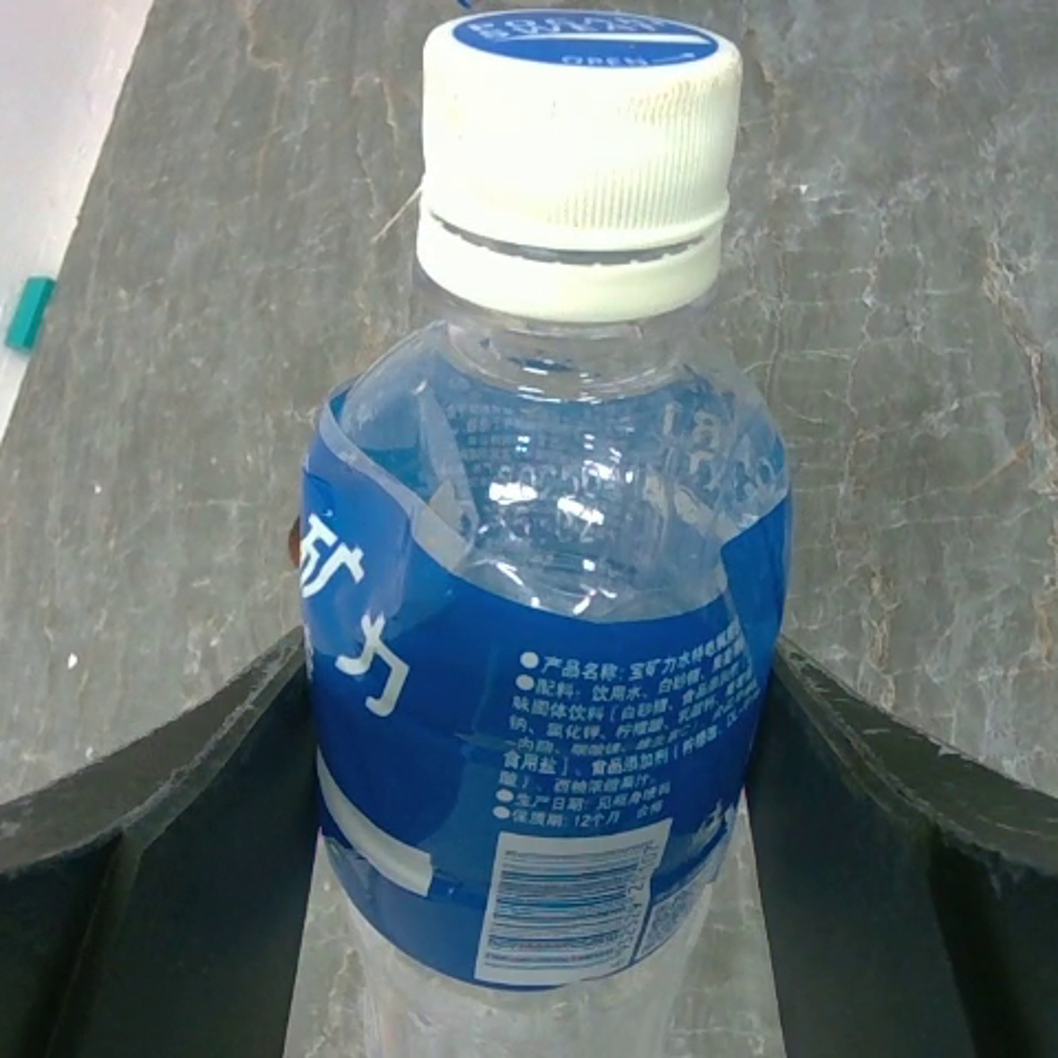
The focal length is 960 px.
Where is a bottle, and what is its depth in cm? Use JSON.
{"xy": [547, 505], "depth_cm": 9.6}
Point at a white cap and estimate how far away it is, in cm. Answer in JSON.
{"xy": [580, 100], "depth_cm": 7.8}
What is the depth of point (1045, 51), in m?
0.317
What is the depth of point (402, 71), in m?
0.493
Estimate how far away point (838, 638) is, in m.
0.302
